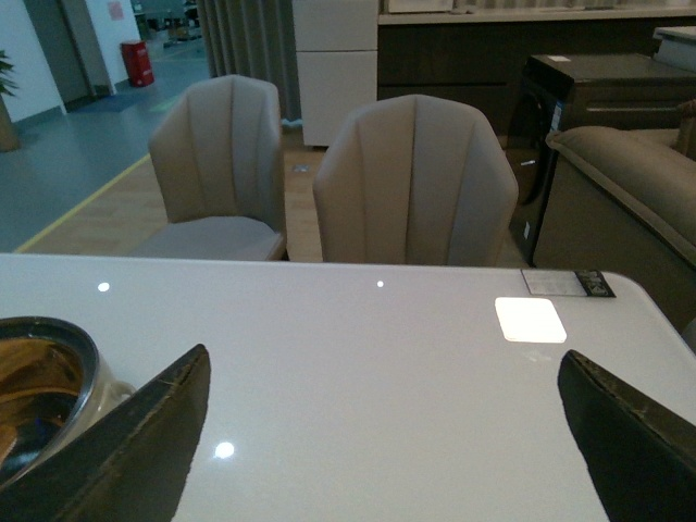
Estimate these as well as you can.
### Estimate how far from the lens point (657, 312) is.
~0.675 metres

### Find the real distance, not the image one, between point (19, 324) and point (449, 355).
~0.510 metres

### Between point (566, 384) and point (449, 355), which is at greater depth?
point (449, 355)

